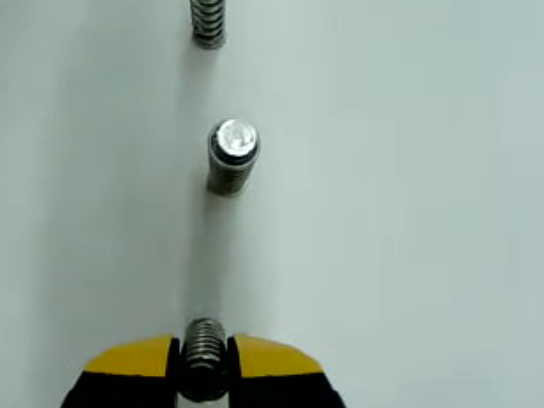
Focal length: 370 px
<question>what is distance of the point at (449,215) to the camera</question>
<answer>Roughly 0.179 meters.</answer>
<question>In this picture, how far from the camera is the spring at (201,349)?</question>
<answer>Approximately 0.109 meters.</answer>
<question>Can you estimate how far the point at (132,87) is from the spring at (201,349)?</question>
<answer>Roughly 0.124 meters in a straight line.</answer>
